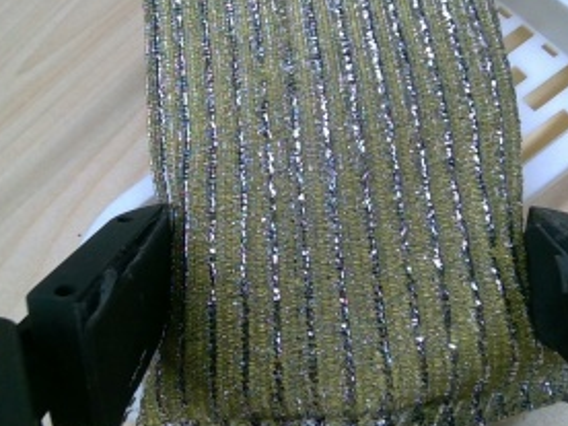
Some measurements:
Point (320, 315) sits 9cm from the camera.
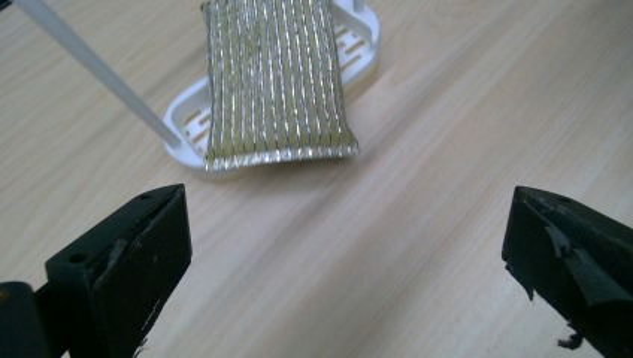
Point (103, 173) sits 23cm from the camera.
